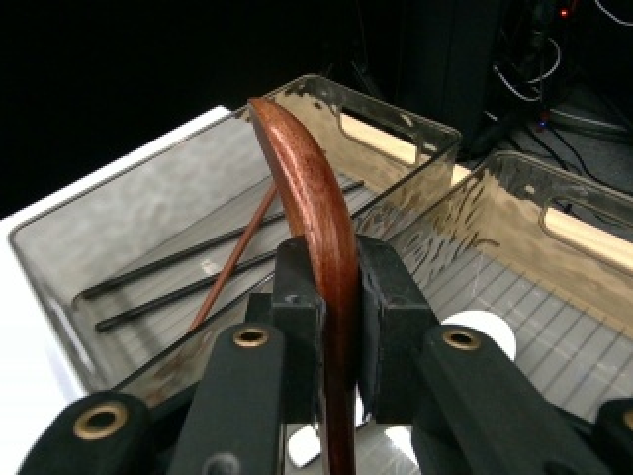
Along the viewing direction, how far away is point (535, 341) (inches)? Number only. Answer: 10.2
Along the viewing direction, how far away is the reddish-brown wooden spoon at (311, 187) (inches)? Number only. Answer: 3.4
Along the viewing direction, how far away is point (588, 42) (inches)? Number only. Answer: 55.4
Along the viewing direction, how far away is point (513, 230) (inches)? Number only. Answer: 11.5
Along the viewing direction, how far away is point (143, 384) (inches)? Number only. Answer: 7.4
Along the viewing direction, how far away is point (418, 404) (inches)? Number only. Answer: 2.9
